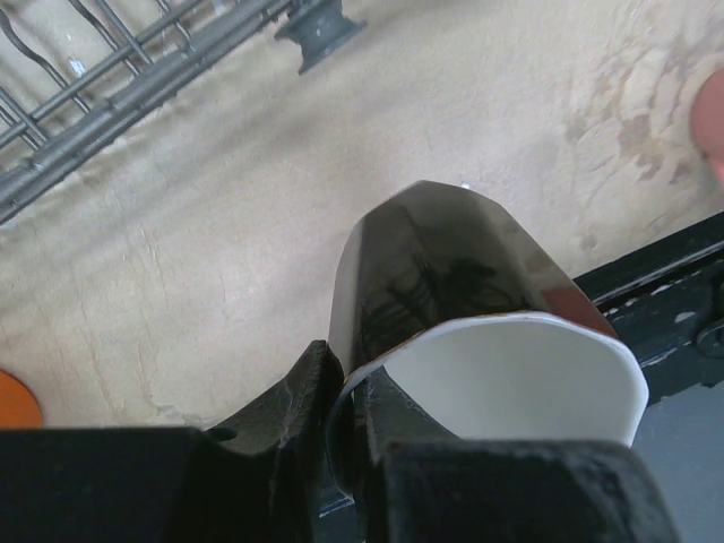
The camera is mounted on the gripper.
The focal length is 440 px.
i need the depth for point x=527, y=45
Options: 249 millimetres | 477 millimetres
249 millimetres

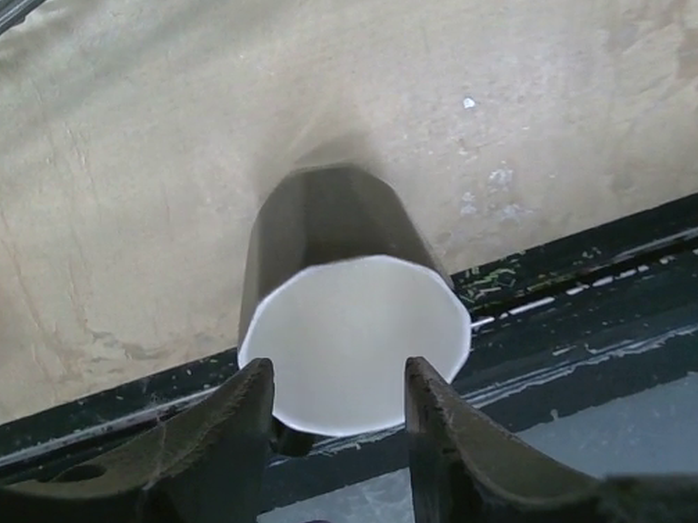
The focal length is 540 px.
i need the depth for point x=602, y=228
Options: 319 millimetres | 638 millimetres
319 millimetres

